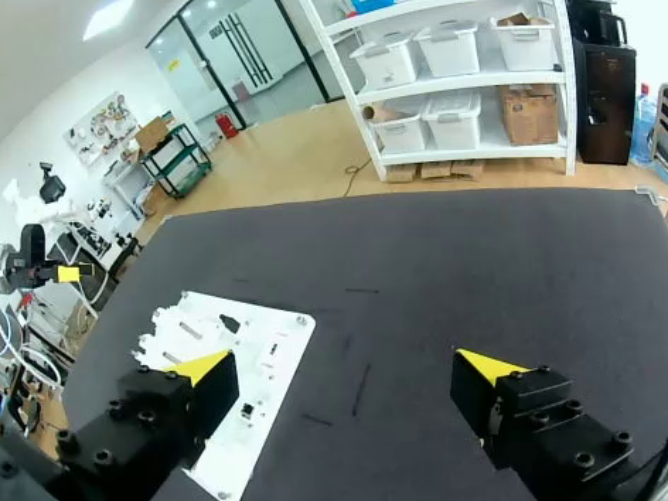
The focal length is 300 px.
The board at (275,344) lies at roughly 32 centimeters from the camera.
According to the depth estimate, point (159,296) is 56 centimeters from the camera.
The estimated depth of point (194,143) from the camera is 299 centimeters.
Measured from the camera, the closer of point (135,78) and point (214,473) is point (214,473).
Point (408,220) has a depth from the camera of 41 centimeters.
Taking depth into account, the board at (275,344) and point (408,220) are 24 centimeters apart.
